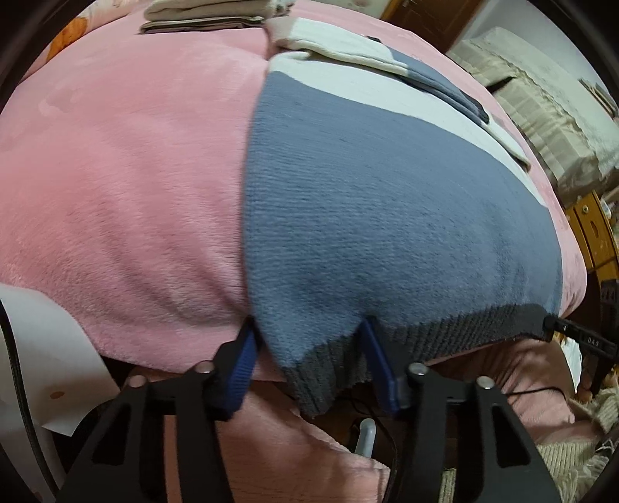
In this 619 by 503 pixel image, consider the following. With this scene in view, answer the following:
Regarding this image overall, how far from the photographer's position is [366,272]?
105 millimetres

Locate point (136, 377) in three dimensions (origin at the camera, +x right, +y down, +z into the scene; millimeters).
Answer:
(-62, 41, 62)

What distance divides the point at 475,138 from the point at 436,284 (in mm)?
216

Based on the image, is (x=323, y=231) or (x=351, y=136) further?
(x=351, y=136)

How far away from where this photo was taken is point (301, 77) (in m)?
0.143

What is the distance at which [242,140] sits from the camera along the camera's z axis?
0.111 m

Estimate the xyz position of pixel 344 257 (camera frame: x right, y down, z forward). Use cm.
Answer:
(1.6, -0.2, 10.3)

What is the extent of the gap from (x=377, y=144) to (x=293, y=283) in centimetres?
9.6

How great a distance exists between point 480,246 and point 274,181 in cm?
13.5

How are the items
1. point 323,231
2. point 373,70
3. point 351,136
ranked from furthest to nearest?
point 373,70 > point 351,136 > point 323,231

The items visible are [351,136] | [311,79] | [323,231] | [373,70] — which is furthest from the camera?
[373,70]

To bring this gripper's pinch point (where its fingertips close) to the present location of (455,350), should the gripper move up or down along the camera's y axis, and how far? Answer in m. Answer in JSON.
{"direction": "down", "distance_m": 0.028}

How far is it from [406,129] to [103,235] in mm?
200

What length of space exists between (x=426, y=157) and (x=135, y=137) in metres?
0.184

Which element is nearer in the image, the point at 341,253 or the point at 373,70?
the point at 341,253

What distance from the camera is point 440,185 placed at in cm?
13.1

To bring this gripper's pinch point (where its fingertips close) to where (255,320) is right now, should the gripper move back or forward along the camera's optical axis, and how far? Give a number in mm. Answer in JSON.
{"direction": "back", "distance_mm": 32}

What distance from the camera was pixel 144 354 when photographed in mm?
95

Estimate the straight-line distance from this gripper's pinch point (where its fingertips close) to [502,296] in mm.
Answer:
150

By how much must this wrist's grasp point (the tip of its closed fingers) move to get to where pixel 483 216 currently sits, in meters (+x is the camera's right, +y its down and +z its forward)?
(0.128, -0.068, 0.006)

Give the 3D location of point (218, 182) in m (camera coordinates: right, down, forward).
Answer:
(-0.042, -0.037, 0.101)

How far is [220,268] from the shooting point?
9.6 cm

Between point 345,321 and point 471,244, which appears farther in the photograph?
point 471,244

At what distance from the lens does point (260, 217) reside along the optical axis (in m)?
0.098

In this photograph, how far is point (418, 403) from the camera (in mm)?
57

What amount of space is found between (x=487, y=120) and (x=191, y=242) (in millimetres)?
478

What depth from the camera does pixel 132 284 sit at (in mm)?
87
